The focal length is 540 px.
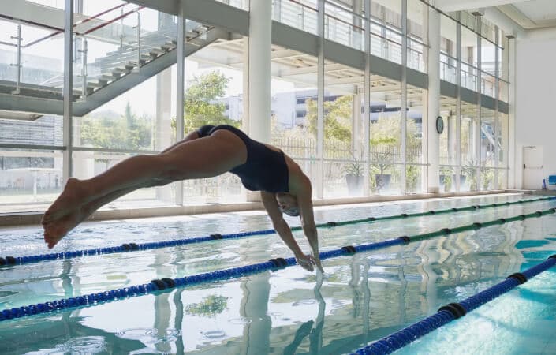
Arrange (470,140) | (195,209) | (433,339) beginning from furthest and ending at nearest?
(470,140) → (195,209) → (433,339)

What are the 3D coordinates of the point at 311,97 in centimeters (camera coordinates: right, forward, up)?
(111, 1800, 268)

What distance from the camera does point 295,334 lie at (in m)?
2.62

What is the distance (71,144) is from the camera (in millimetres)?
8219

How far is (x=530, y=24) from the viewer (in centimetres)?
2286

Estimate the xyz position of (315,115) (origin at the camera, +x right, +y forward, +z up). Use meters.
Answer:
(1.26, 17.88, 2.06)

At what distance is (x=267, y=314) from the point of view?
9.85 ft

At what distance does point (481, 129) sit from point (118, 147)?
17.5 m

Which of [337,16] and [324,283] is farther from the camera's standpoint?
[337,16]

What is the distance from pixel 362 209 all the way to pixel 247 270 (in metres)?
7.54

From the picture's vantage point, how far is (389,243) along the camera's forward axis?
589cm

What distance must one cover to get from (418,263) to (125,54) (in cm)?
684

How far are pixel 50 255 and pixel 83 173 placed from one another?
3.97 metres

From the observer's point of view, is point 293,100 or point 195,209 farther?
point 293,100

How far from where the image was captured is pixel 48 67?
26.6ft

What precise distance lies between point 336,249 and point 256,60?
653cm

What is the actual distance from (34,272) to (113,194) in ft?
6.49

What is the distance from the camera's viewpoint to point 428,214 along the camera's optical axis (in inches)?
398

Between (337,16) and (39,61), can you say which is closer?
(39,61)

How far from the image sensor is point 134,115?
9.38m

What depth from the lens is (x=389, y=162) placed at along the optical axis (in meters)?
15.9

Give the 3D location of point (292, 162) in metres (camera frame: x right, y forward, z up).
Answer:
(0.08, 3.22, 0.09)

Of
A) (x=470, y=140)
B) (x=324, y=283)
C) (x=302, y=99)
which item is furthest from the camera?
(x=470, y=140)
